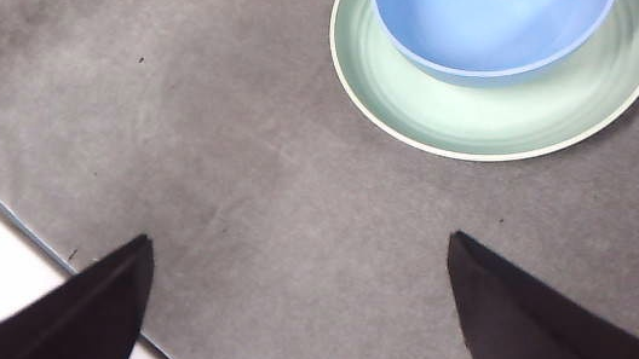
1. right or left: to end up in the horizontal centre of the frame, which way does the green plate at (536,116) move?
Left.
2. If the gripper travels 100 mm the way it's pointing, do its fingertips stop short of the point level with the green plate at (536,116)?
Yep.
